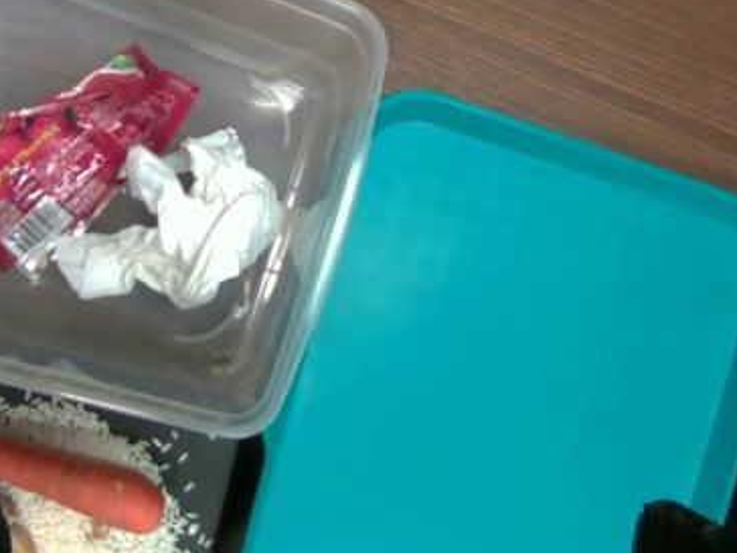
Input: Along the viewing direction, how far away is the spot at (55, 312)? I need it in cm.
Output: Around 33.4 cm.
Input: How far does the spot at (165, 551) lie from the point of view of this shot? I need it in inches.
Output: 14.0 in or so.
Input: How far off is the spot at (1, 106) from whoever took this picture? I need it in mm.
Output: About 324 mm from the camera.
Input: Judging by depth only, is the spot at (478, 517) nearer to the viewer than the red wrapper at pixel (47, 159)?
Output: No.
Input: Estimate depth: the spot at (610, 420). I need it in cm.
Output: It's about 42.2 cm away.
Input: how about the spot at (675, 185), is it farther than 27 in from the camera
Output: No.
